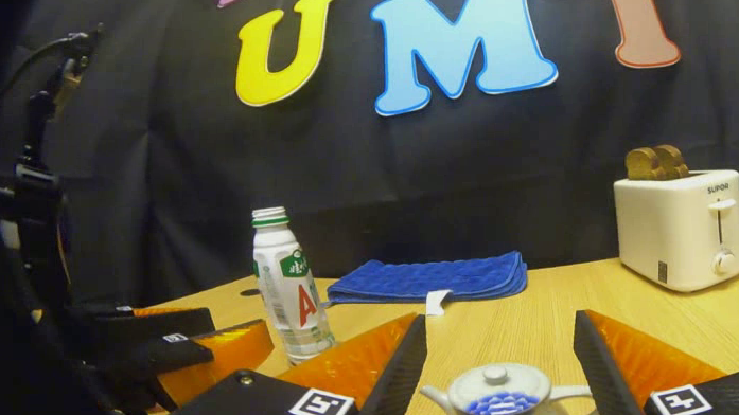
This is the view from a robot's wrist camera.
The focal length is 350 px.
**Question:** Which is further off, the teapot at (504, 414) or the point at (627, 199)?
**Answer:** Of the teapot at (504, 414) and the point at (627, 199), the more remote from the camera is the point at (627, 199).

**Question:** Which is further off, the point at (369, 167) or the bottle at (293, 298)?
**Answer:** Of the point at (369, 167) and the bottle at (293, 298), the more remote from the camera is the point at (369, 167).

**Question:** Which is further off, the point at (241, 269) or the point at (615, 67)?
**Answer:** Of the point at (241, 269) and the point at (615, 67), the more remote from the camera is the point at (241, 269).

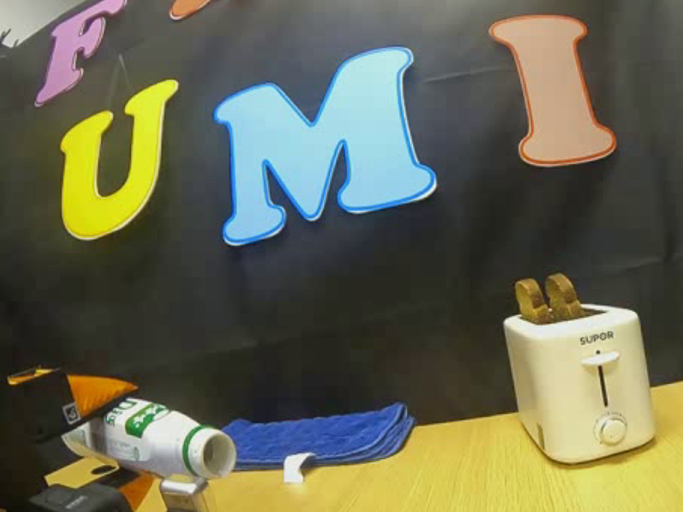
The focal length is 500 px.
**Question:** Which is further off, the point at (285, 139) or the point at (680, 506)?
**Answer:** Of the point at (285, 139) and the point at (680, 506), the more remote from the camera is the point at (285, 139).

**Question:** Which is further off, the point at (169, 353) or the point at (557, 131)?
**Answer:** Of the point at (169, 353) and the point at (557, 131), the more remote from the camera is the point at (169, 353).

**Question:** Which is further off, the point at (647, 32) or the point at (131, 173)?
**Answer:** Of the point at (647, 32) and the point at (131, 173), the more remote from the camera is the point at (131, 173).

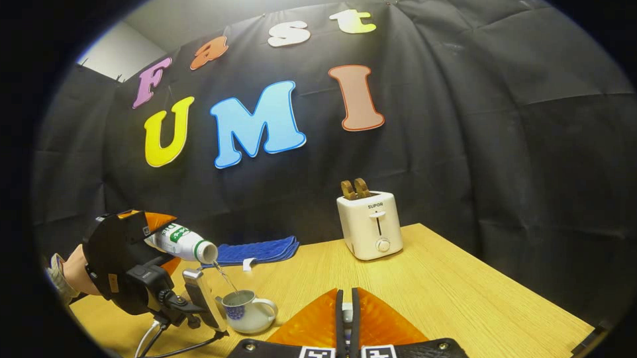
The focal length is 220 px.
**Question:** Which is further off, the white toaster at (370, 223) or the teapot at (244, 310)?
**Answer:** Of the white toaster at (370, 223) and the teapot at (244, 310), the more remote from the camera is the white toaster.

**Question:** Which is further off, the point at (268, 55) or the table at (445, 300)?
**Answer:** Of the point at (268, 55) and the table at (445, 300), the more remote from the camera is the point at (268, 55).

**Question:** Which is further off, the point at (342, 176) or the point at (407, 304)?
**Answer:** Of the point at (342, 176) and the point at (407, 304), the more remote from the camera is the point at (342, 176).

